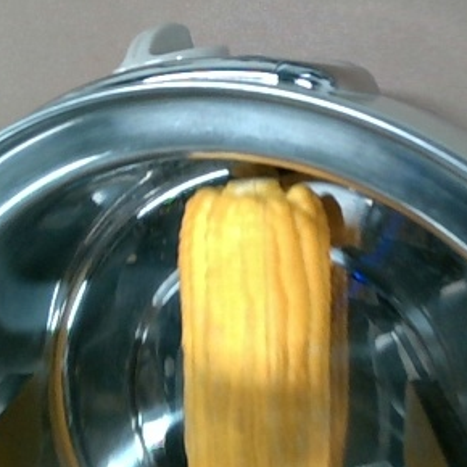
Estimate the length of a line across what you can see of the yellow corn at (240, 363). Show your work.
True size: about 4.6 cm
Edges: (181, 363), (348, 363)
Size in the image = 348 - 181 = 167 px
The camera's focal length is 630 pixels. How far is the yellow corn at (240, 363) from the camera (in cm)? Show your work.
Distance = focal length * true size / size in the image = 630 * 4.6 / 167 = 17.4 cm
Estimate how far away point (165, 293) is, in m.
0.21
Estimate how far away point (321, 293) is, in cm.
16.6
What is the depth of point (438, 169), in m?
0.13
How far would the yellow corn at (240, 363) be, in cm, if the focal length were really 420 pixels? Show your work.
Distance = focal length * true size / size in the image = 420 * 4.6 / 167 = 11.6 cm
